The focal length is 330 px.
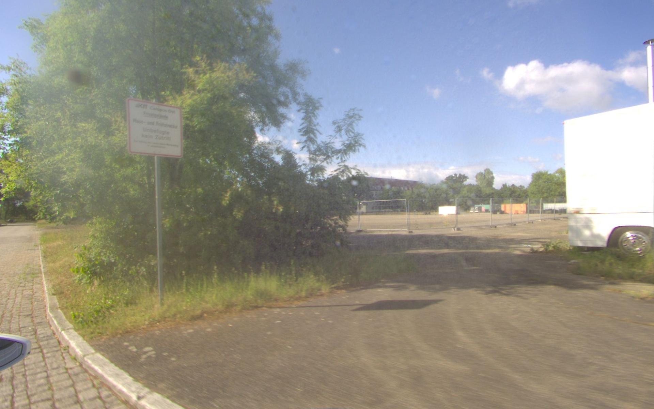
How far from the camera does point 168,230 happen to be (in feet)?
20.3

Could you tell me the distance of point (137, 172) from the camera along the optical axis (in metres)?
9.18

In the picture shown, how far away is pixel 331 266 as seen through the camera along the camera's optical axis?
7.05 meters

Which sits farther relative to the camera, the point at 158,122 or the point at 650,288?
the point at 650,288

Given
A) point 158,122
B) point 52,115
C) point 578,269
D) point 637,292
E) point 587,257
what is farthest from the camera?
point 587,257

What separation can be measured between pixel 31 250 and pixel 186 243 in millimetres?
14194

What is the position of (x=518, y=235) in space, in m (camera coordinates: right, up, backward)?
(10.31, -1.25, -18.06)

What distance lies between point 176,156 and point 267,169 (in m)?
3.65

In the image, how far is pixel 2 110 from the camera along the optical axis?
6.65 metres

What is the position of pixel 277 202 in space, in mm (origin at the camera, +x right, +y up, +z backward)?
(-989, 158, -6585)

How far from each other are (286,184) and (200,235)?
2467 mm

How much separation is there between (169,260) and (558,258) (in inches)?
396

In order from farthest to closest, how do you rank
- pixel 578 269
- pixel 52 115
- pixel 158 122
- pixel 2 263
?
1. pixel 2 263
2. pixel 578 269
3. pixel 52 115
4. pixel 158 122

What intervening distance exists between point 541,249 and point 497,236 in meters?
6.31

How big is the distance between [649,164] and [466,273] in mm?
4922

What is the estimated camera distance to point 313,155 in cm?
909

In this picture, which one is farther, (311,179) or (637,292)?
(311,179)

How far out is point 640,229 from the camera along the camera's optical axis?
792 cm

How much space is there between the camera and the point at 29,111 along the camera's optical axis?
726 centimetres

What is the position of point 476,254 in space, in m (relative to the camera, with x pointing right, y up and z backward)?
(4.77, -1.35, -10.71)

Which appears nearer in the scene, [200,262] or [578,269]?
[200,262]

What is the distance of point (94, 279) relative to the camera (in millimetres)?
6615

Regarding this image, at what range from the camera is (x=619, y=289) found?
5.79m
